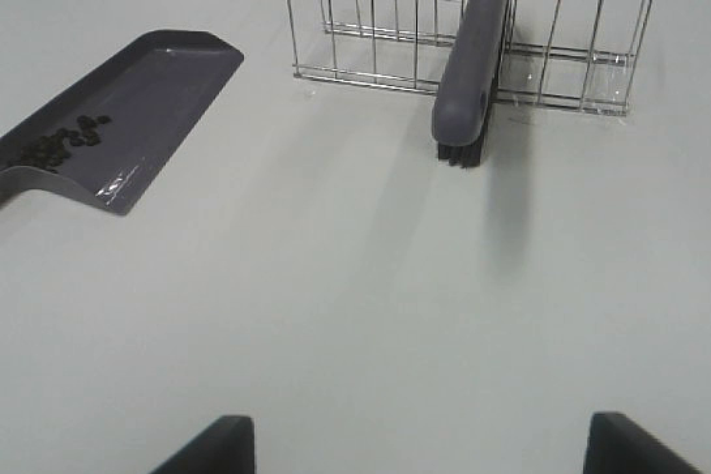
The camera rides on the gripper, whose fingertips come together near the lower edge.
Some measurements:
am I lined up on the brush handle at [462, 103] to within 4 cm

Nope.

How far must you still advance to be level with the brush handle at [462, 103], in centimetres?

I'd say 26.0 cm.

